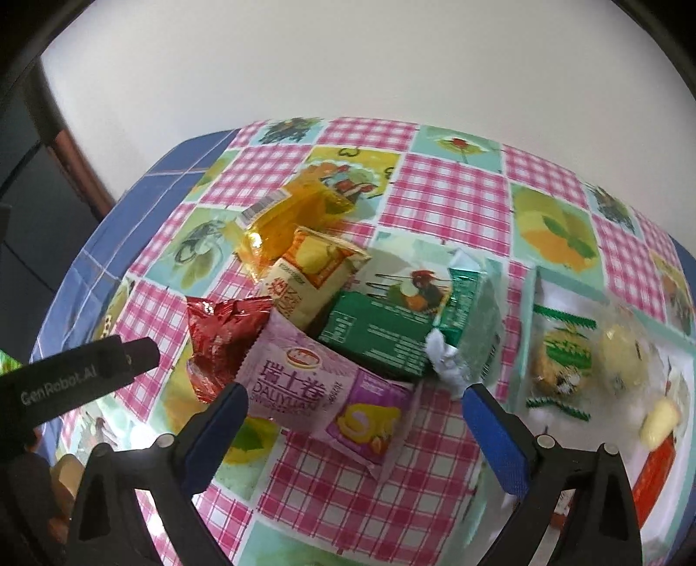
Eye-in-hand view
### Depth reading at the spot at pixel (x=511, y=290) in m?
Roughly 0.190 metres.

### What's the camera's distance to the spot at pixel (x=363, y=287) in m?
Roughly 0.205 metres.

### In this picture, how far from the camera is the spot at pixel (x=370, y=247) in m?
Roughly 0.223 metres.

